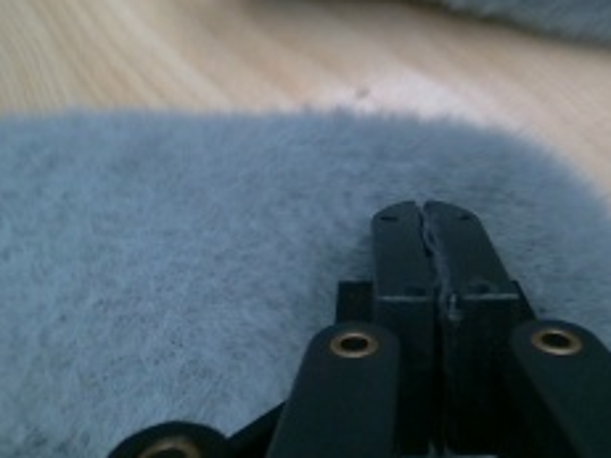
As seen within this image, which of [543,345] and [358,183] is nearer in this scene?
[543,345]

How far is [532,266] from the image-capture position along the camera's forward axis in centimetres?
10.1

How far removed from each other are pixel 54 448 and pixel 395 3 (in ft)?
0.44

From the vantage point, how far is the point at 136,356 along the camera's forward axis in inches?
4.06

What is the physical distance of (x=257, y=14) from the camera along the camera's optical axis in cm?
16.3

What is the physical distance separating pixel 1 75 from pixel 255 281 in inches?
4.12

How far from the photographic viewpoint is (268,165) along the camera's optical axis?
0.12 meters

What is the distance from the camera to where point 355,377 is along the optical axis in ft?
0.21

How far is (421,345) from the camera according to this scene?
7.7 cm

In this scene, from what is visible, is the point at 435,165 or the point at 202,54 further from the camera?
the point at 202,54

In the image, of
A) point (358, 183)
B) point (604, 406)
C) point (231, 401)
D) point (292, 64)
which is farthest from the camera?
point (292, 64)

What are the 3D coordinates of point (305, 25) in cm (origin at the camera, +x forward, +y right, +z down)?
(15.9, 0.0, -5.7)

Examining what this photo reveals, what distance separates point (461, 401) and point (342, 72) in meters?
0.10

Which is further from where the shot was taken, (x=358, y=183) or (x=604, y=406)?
(x=358, y=183)

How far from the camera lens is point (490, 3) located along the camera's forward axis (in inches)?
5.57

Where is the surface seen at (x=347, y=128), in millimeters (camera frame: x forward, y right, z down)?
(129, 10, -23)

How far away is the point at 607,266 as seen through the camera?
102 mm

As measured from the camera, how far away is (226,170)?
0.415ft

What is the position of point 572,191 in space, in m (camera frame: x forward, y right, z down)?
(0.114, 0.056, -0.008)

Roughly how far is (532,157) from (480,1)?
0.05 metres

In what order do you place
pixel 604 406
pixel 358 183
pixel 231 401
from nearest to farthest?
1. pixel 604 406
2. pixel 231 401
3. pixel 358 183

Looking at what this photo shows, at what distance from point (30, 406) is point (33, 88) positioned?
9.3 cm
